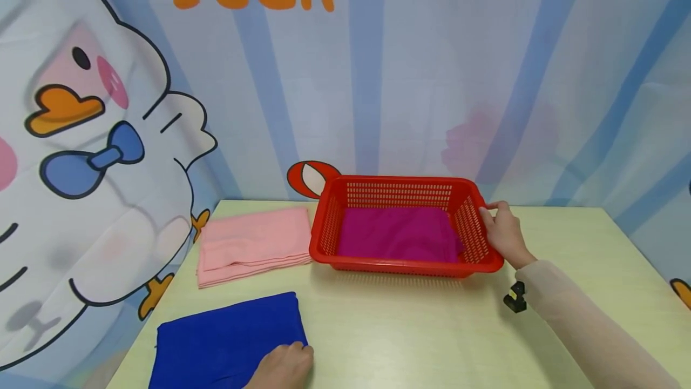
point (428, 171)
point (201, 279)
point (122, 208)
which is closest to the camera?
point (122, 208)

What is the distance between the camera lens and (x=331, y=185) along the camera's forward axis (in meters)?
0.649

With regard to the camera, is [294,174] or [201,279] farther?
[294,174]

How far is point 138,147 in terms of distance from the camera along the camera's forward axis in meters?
0.470

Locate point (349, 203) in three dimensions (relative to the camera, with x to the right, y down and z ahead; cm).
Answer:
(0.6, 2.5, 69.3)

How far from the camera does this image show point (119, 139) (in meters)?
0.430

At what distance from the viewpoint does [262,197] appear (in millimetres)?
773

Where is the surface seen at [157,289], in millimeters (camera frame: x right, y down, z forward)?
(-377, 209, 556)

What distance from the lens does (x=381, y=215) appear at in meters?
0.650

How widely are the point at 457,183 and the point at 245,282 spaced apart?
20.75 inches

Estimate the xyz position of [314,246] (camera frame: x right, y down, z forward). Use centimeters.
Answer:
(-6.0, 10.7, 52.6)

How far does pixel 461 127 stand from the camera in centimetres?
57.1

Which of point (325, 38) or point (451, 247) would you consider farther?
point (451, 247)

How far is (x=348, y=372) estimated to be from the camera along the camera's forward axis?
0.460 metres

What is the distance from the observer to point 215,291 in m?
0.563

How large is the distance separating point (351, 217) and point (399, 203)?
0.421 feet

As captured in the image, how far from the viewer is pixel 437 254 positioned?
1.884 feet

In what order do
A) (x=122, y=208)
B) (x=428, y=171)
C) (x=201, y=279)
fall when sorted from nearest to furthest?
(x=122, y=208) → (x=201, y=279) → (x=428, y=171)

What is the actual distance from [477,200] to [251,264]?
50.5 cm

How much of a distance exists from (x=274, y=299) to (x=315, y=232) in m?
0.158

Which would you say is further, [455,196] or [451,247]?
[455,196]

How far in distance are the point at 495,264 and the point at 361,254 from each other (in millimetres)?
248

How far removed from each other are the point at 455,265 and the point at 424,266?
0.054m
